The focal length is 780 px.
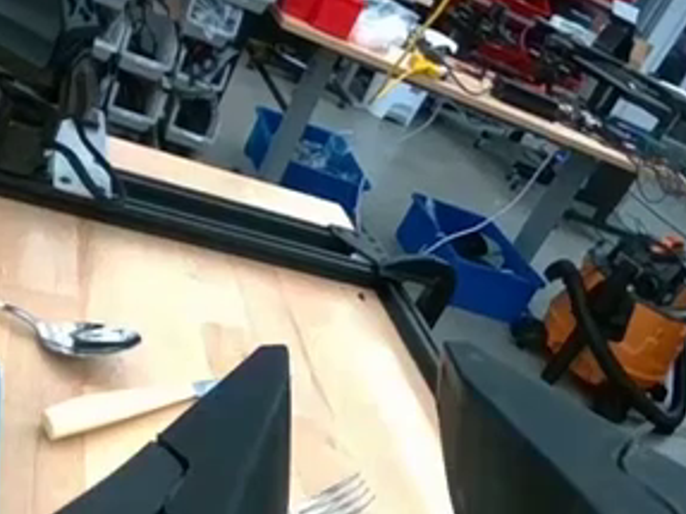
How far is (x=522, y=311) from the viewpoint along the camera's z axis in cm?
299.8

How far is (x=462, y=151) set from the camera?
4.72 meters

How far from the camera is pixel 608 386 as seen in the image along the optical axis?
2.63 m

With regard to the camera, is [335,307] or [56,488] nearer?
[56,488]

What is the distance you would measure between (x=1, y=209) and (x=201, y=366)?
0.21 metres

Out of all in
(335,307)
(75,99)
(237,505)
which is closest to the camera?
(237,505)

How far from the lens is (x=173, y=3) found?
216.3 cm

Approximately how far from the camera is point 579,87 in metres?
3.81

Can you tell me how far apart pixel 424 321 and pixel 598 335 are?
6.633 feet

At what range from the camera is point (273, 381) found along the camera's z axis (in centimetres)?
9.1

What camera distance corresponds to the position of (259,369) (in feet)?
0.31

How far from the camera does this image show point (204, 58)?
2.23 m

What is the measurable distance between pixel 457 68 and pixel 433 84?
13.99 inches

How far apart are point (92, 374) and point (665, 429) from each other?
8.337 ft

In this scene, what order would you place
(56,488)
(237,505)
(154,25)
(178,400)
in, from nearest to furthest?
(237,505) < (56,488) < (178,400) < (154,25)

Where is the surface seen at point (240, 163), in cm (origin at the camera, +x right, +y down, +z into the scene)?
(-40.9, -36.7, 301.0)

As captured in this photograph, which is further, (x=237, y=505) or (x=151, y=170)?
(x=151, y=170)

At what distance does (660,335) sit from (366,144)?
1883mm

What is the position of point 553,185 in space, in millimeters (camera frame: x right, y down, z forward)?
(834, -288, 3148)

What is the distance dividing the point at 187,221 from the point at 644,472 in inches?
25.22

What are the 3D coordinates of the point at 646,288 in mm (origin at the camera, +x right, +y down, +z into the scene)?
(997, 102, 2625)

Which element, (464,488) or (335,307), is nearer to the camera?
(464,488)

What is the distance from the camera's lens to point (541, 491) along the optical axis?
0.07 m
